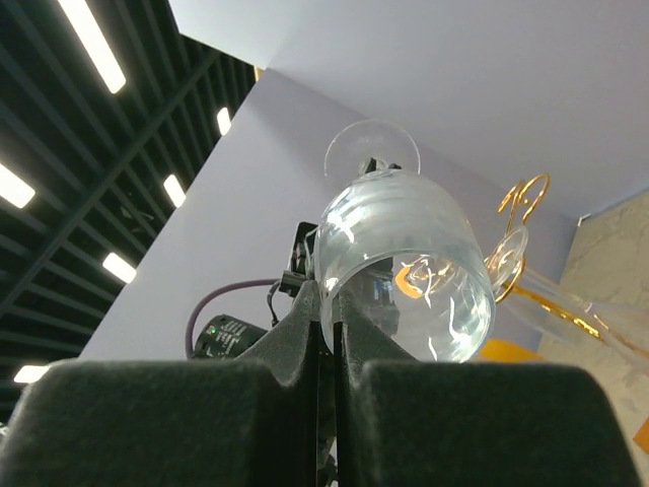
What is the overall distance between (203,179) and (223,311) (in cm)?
34.5

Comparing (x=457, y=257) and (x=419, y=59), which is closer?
(x=457, y=257)

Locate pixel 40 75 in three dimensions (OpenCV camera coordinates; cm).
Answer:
(-163.4, -97.2, 220.7)

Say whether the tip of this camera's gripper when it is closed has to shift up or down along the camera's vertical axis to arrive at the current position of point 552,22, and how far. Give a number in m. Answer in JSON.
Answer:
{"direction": "up", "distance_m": 0.384}

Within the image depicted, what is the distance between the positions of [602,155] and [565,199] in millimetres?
182

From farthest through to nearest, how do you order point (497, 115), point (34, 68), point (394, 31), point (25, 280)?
point (25, 280) > point (34, 68) > point (497, 115) > point (394, 31)

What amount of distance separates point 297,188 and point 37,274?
7.679 feet

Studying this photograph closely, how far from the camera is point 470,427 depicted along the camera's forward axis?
31mm

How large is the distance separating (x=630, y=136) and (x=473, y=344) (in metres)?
0.82

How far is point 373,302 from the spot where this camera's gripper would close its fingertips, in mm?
38

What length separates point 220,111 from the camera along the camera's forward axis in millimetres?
3434

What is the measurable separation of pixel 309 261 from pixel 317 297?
6.53 inches

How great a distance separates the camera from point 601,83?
27.11 inches

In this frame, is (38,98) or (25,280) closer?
(38,98)

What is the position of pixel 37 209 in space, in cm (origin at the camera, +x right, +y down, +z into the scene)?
(-182.7, -24.5, 244.3)

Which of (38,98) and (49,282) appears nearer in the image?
(38,98)

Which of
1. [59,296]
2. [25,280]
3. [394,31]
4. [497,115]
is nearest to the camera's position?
[394,31]

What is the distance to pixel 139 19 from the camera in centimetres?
248.3

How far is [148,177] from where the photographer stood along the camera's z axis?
9.670 ft

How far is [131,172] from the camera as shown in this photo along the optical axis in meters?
2.78

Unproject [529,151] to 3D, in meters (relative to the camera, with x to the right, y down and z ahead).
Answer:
(0.455, -0.222, 0.905)

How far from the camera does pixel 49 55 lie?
85.42 inches

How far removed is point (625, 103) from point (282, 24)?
0.73 meters

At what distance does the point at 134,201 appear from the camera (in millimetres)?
2942

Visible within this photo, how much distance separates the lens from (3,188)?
2.24m

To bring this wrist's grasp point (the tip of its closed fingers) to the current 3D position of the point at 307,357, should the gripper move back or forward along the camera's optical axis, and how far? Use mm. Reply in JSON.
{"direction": "back", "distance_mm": 68}

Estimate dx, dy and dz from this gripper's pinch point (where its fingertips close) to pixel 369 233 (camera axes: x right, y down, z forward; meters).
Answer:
(0.016, -0.022, 0.003)
